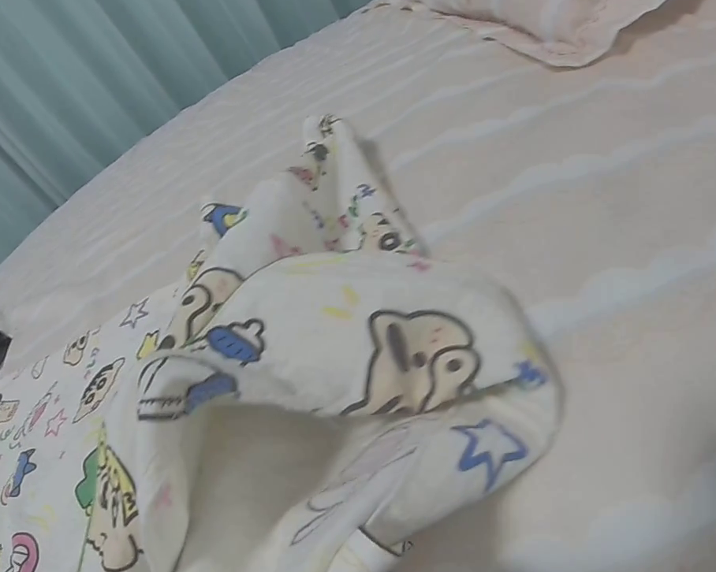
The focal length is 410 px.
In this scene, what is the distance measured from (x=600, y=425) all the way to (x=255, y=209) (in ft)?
0.513

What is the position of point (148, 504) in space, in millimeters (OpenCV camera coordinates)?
(-57, 56, 91)

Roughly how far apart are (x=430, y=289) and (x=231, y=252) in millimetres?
76

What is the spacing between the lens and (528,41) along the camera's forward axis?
0.328 meters

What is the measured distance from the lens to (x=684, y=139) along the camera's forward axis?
175 mm

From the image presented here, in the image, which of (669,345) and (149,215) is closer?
(669,345)

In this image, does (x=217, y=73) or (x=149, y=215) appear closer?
(x=149, y=215)

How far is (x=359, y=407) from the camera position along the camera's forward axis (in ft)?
0.357

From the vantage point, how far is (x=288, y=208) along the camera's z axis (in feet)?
0.603

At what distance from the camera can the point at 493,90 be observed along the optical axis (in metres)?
0.286

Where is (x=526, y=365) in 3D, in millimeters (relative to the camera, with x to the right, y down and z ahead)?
(48, 22, 109)

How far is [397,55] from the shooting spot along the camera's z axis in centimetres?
44.8

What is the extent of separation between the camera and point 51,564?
0.486ft

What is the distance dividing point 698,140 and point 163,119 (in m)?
1.552

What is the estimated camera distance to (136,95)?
128.2 centimetres

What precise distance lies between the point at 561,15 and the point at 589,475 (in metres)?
0.360

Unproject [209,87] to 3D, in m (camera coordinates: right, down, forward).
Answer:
(-0.502, -0.694, 1.322)

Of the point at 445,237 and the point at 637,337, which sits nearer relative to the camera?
the point at 637,337

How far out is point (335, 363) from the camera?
11.2 cm

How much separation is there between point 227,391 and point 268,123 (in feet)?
1.473

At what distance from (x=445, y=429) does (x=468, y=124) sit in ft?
0.722

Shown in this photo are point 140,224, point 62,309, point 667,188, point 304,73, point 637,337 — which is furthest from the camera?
point 304,73

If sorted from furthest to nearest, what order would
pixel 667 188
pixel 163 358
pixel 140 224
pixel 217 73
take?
pixel 217 73, pixel 140 224, pixel 667 188, pixel 163 358
